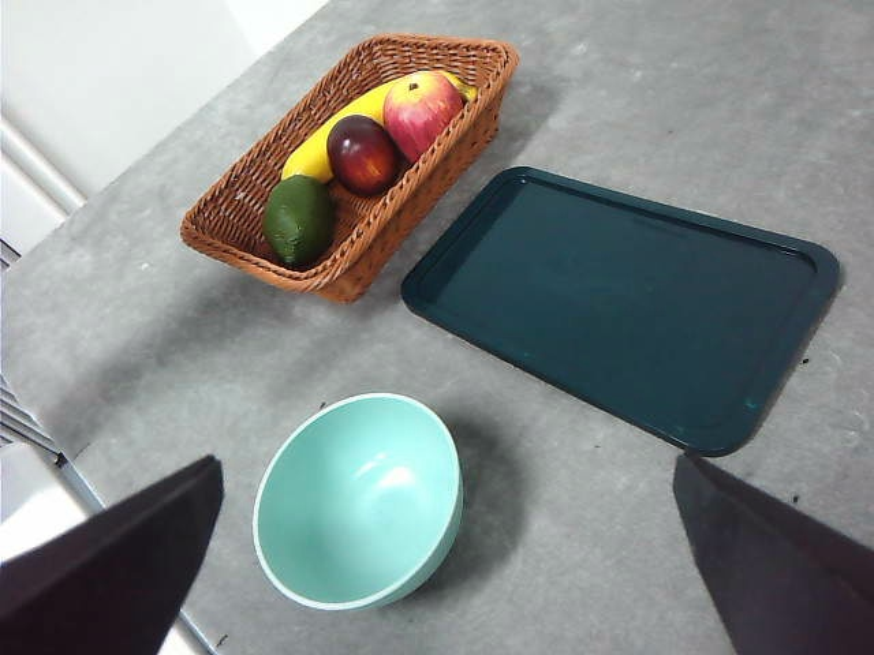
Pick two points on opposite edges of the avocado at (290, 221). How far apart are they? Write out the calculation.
True size ~ 5.8 cm
Edge pixels: (262, 221), (333, 221)
Size in pixels = 333 - 262 = 71 px
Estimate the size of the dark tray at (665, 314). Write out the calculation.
True size ~ 26.7 cm
Edge pixels: (466, 208), (788, 365)
Size in pixels = sqrt((788 - 466)**2 + (365 - 208)**2) = 358 px
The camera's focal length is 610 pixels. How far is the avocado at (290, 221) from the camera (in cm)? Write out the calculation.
Distance from the camera = focal length * true size / size in pixels = 610 * 5.8 / 71 = 49.8 cm
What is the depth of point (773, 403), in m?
0.351
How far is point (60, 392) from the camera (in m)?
0.547
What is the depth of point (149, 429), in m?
0.487
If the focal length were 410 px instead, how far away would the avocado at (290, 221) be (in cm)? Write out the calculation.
Distance from the camera = focal length * true size / size in pixels = 410 * 5.8 / 71 = 33.5 cm
